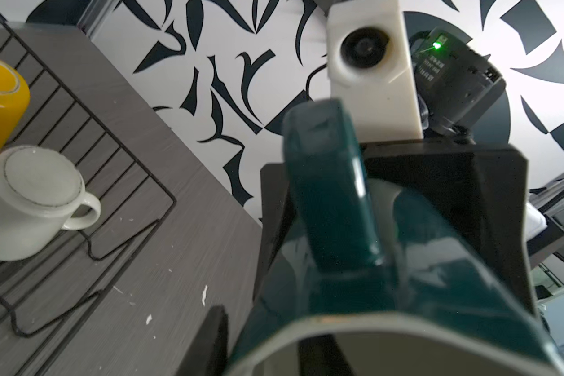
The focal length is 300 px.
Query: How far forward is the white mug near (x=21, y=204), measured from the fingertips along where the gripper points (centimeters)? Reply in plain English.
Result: Along the tool axis, the white mug near (x=21, y=204) sits beyond the tool tip by 16.0 cm.
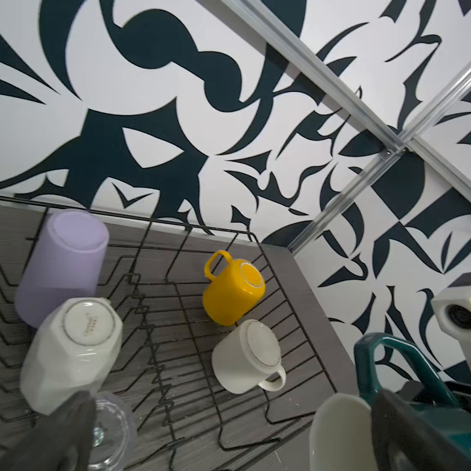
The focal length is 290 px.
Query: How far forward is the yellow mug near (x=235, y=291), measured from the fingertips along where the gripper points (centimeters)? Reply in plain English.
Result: Along the tool axis, the yellow mug near (x=235, y=291) sits beyond the tool tip by 34.3 cm.
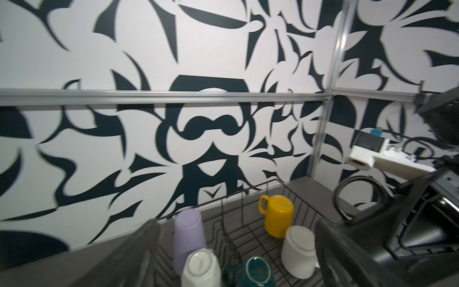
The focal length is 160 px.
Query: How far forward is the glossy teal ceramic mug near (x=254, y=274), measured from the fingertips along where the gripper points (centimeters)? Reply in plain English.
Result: Along the tool axis, the glossy teal ceramic mug near (x=254, y=274) sits beyond the tool tip by 9.4 cm.
